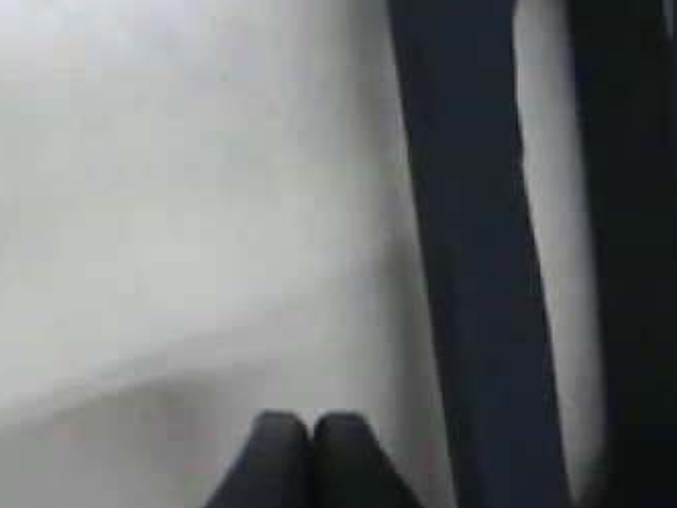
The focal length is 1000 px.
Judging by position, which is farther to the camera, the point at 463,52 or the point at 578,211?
the point at 578,211

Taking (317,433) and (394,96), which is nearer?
(317,433)

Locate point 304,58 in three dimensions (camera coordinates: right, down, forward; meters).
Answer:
(-0.005, -0.029, 0.146)

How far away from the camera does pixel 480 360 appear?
0.142 m

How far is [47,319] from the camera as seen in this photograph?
0.452 feet

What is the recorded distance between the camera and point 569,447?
0.569 ft

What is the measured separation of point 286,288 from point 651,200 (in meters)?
0.057

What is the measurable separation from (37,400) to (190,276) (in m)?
0.028

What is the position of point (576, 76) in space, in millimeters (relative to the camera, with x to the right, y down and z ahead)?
(37, -28, 159)

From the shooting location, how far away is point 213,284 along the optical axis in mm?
148

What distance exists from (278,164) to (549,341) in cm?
4.7

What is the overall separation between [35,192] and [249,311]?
0.036 m

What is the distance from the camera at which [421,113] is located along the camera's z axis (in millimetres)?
134

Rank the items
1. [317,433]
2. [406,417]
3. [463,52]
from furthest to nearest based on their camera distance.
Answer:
[406,417] → [463,52] → [317,433]

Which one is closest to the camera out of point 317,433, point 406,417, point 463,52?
point 317,433

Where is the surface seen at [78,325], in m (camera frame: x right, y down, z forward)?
(-0.037, 0.010, 0.140)

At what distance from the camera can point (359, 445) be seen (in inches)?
4.19

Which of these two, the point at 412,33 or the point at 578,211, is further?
the point at 578,211

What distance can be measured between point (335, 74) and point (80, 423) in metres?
0.063

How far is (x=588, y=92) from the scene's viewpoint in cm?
15.8

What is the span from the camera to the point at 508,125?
0.450ft

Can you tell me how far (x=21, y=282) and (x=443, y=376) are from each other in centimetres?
6.1

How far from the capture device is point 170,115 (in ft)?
0.459
